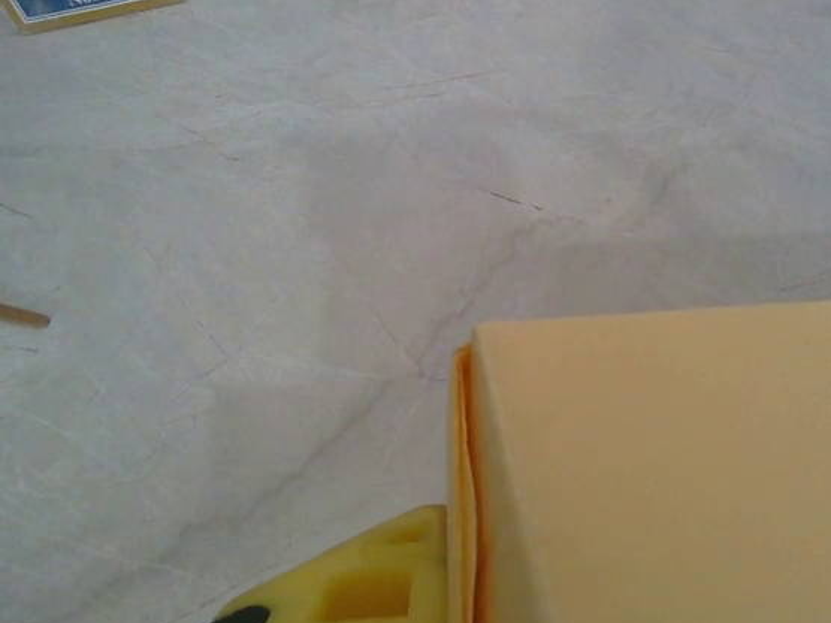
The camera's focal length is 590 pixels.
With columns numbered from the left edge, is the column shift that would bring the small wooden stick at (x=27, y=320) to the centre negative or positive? Positive.
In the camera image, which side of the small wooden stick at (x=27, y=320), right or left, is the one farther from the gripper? Left.
